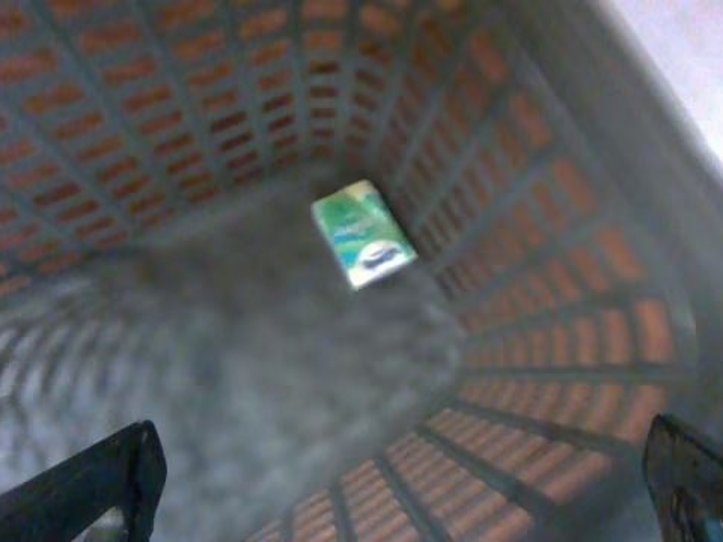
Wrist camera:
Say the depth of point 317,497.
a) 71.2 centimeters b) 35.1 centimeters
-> b
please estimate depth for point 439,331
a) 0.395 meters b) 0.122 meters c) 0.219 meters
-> a
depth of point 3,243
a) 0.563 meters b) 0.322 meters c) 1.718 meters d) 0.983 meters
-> b
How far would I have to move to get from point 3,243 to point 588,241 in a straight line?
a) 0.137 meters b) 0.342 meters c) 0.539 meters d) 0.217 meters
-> b
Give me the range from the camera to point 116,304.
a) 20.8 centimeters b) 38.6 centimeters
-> b
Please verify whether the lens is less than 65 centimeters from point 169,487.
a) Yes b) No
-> a
